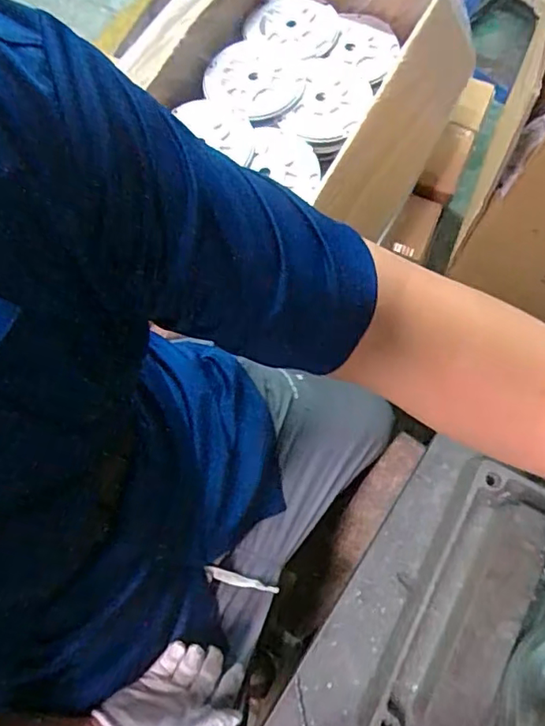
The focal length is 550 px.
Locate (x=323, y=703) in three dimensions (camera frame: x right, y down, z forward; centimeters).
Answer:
(5.4, 35.6, 60.0)

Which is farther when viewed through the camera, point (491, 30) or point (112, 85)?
point (491, 30)

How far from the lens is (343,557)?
984 millimetres

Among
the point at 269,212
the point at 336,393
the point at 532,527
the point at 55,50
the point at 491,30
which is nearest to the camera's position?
the point at 55,50

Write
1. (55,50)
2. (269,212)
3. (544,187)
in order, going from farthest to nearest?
1. (544,187)
2. (269,212)
3. (55,50)

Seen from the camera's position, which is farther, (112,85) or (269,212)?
(269,212)

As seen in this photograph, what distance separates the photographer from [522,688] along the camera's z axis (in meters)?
0.526

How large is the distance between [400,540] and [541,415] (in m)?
0.398

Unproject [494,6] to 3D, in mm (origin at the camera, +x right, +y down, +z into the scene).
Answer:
(652, -1045, 1576)

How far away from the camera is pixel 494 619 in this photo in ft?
1.826

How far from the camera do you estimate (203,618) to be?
0.589 m

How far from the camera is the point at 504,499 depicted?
61.7 centimetres

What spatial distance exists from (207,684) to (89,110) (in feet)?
1.832

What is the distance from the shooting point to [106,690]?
0.537 metres

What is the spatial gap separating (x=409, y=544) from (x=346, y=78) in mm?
613

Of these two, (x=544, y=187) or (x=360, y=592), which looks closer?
(x=544, y=187)

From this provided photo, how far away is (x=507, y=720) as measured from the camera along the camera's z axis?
0.522m

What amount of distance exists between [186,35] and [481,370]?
0.600 m

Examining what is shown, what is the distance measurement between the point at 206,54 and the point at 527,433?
2.195 feet

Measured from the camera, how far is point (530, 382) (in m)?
0.291

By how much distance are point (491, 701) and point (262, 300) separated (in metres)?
0.480

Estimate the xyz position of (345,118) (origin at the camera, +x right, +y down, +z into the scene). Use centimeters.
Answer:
(9.7, -32.7, 72.4)

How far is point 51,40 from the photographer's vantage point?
0.696 feet
